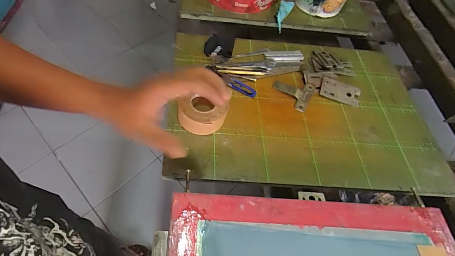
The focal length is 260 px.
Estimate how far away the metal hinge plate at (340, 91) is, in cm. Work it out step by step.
Opposite edges: (320, 85), (358, 98)
Real size ≈ 9.6 cm
Apparent size = √((358 − 320)² + (98 − 85)²) = 40 px
Depth = focal length × real size / apparent size = 260 × 9.6 / 40 = 62.4 cm
